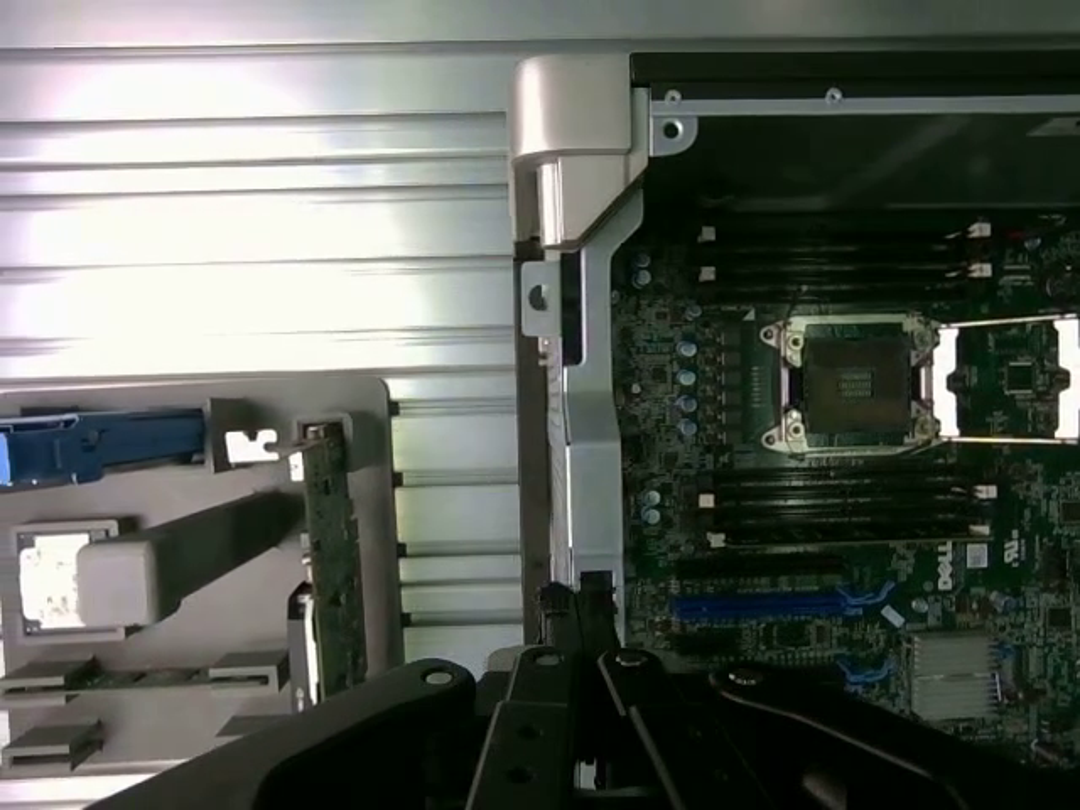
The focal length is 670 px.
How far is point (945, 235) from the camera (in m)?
0.35
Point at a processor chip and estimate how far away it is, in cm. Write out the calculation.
Location: (856, 380)
Edge pixels: (804, 383), (910, 383)
Span in the image = 910 − 804 = 106 px
Actual span ≈ 5.8 cm
Distance from the camera = focal length × actual span ÷ span in the image = 670 × 5.8 ÷ 106 = 36.7 cm
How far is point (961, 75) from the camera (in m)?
0.20
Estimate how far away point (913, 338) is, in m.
0.35
